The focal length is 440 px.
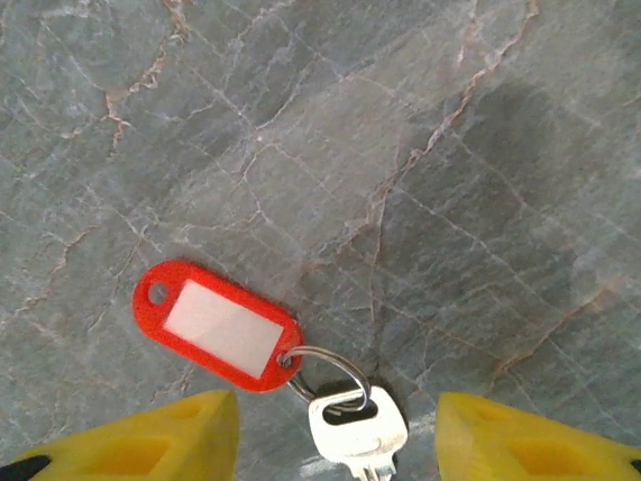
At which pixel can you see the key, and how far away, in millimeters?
[357, 430], 111 millimeters

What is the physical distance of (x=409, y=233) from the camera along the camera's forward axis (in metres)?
0.10

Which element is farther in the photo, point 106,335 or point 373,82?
point 106,335

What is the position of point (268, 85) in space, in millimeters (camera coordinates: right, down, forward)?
(-12, -36, 103)

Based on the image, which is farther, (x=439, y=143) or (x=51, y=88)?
(x=51, y=88)

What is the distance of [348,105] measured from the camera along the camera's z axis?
98 mm

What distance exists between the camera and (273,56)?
101mm

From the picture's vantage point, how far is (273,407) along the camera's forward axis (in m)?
0.12

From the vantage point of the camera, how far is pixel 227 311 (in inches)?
4.51

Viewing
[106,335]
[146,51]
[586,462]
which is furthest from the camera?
[106,335]

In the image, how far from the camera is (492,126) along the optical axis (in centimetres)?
8.9

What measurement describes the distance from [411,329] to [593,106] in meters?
0.06

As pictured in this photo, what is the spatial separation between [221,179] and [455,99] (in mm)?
59

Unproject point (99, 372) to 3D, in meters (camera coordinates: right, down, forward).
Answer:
(-0.070, 0.042, 0.139)

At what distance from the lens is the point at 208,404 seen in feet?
0.27

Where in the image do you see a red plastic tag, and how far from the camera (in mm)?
(214, 327), 115 mm

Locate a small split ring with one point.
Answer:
(329, 373)

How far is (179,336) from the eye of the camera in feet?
0.38

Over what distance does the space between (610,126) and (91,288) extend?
13.9cm

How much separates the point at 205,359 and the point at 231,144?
5.5cm
